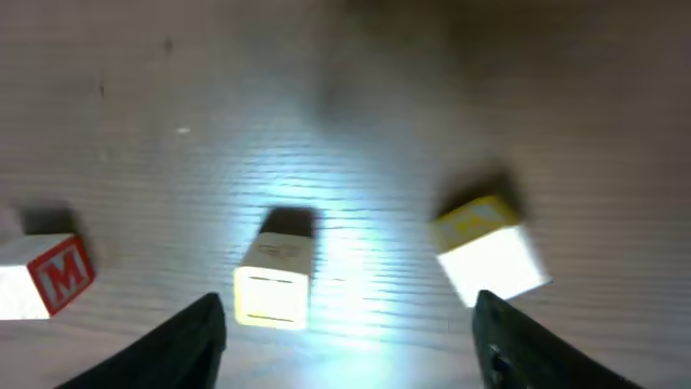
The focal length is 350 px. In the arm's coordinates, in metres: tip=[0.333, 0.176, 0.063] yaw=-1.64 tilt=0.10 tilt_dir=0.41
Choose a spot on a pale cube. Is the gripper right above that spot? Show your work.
Pale cube: pixel (274, 283)
Where the gripper would land: (350, 212)
Offset right in the picture ≈ -0.031 m
Offset up in the picture ≈ -0.021 m
Picture right, in the arm's axes = (cos(yaw), sin(yaw)) = (cos(-1.64), sin(-1.64)) = (-0.069, -0.998)
Picture up, in the arm's axes = (-sin(yaw), cos(yaw)) = (0.998, -0.069)
Move = offset right × picture right + offset up × picture up = -0.031 × (-0.069, -0.998) + (-0.021) × (0.998, -0.069) = (-0.019, 0.032) m
Target = tip + move = (0.333, 0.176) + (-0.019, 0.032) = (0.314, 0.208) m
Distance to move = √((-0.019)² + 0.032²) = 0.037 m
Lined up (within 0.02 m)? 0.037 ≥ 0.02, so no
